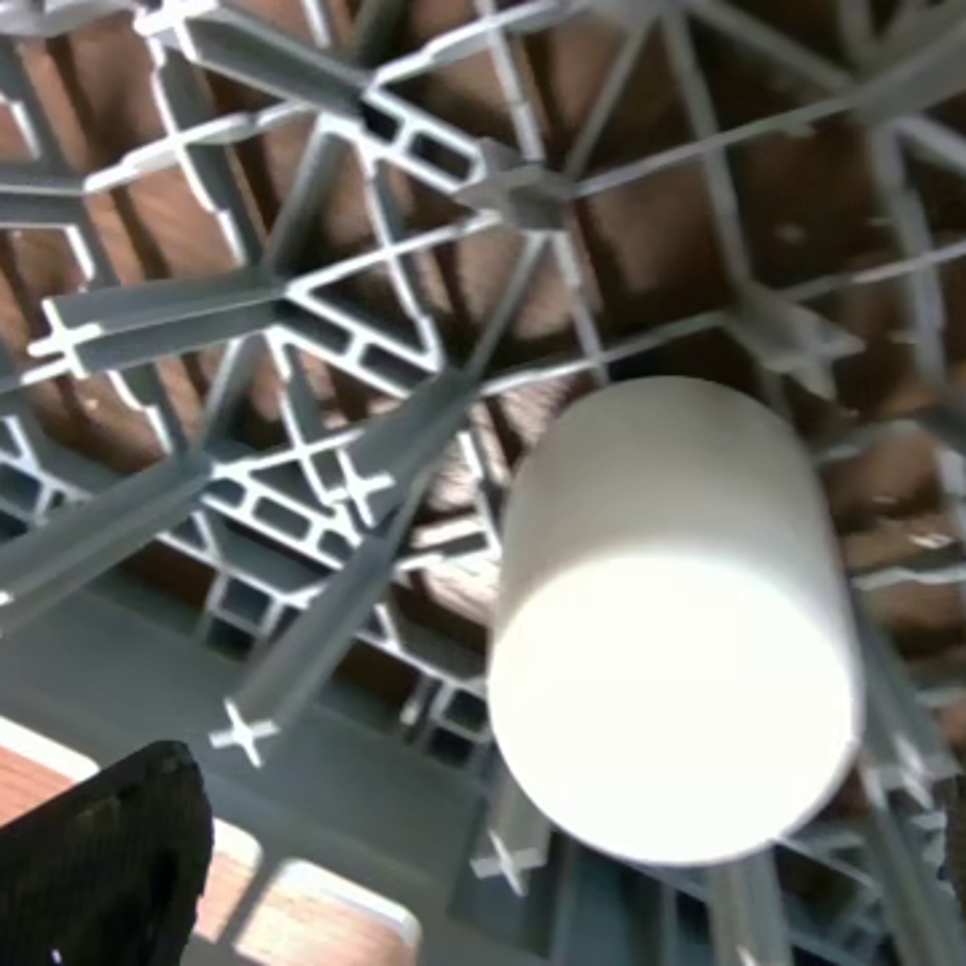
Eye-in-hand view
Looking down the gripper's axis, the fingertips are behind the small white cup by 3 cm.
